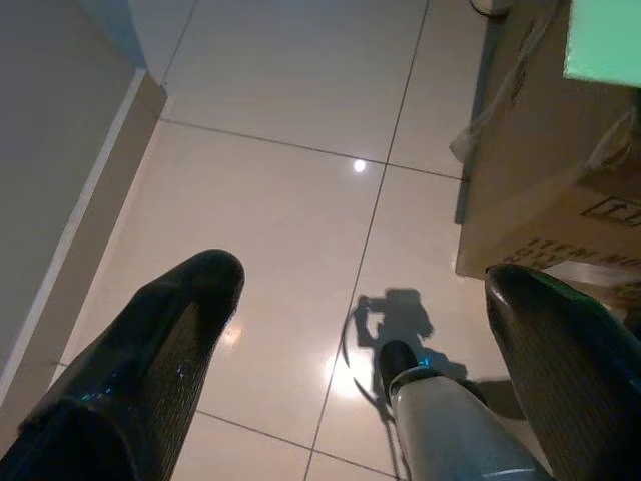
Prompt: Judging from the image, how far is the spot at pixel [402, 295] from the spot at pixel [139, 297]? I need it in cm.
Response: My estimate is 69.8 cm.

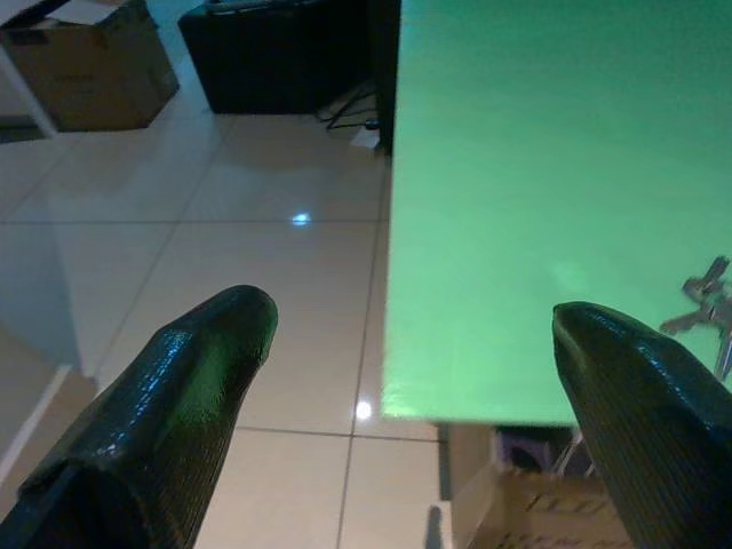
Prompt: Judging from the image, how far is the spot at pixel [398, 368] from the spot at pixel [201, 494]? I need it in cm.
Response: My estimate is 17.5 cm.

